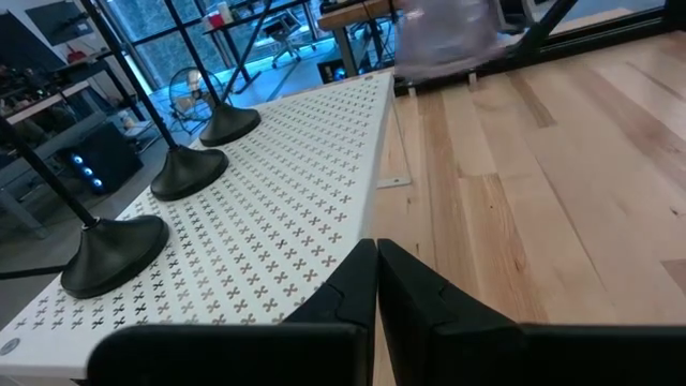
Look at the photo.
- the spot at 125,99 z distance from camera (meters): 3.71
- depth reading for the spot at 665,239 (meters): 0.27
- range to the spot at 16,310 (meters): 2.10
